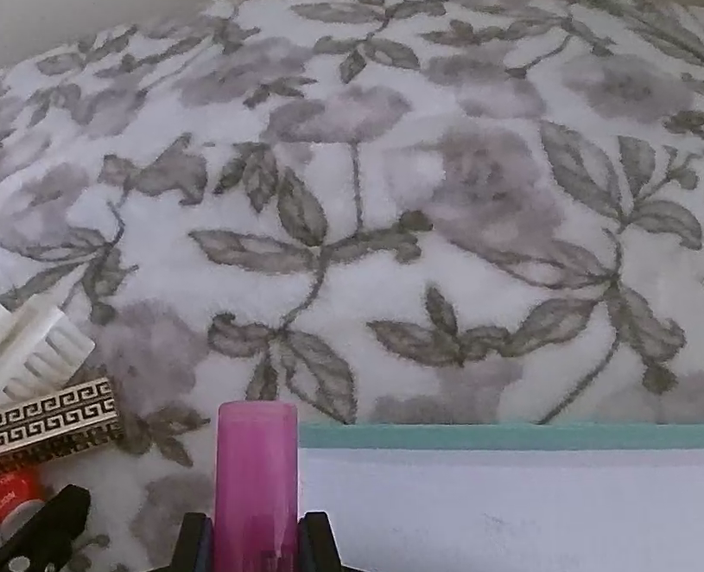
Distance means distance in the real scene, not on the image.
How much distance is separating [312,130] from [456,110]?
0.07 metres

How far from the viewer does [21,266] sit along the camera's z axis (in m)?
0.23

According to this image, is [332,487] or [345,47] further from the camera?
[345,47]

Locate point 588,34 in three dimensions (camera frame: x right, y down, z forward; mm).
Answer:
(145, -153, 270)

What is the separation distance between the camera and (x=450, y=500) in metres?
0.15

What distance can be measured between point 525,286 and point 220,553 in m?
0.14

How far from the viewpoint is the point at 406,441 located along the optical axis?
0.14 meters

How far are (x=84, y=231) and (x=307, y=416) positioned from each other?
13.9 cm

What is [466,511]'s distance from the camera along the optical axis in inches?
5.81

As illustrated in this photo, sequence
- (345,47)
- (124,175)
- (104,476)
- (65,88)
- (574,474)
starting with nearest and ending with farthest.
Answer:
(574,474)
(104,476)
(124,175)
(345,47)
(65,88)

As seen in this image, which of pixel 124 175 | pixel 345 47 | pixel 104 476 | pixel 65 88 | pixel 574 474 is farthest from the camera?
pixel 65 88

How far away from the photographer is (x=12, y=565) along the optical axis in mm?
115

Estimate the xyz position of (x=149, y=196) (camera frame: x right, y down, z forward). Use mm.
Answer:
(-90, -43, 227)

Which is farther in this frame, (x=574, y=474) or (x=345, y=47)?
(x=345, y=47)

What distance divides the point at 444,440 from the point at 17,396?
0.499 ft

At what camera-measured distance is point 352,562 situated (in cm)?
14.3

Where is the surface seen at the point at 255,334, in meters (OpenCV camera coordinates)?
(-0.035, 0.018, 0.191)

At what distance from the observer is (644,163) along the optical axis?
20.5 cm

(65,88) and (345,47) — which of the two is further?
(65,88)

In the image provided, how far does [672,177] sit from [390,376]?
158 mm

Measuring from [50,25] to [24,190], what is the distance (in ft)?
0.73

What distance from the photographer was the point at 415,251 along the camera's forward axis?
0.20 meters

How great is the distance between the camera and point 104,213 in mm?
225
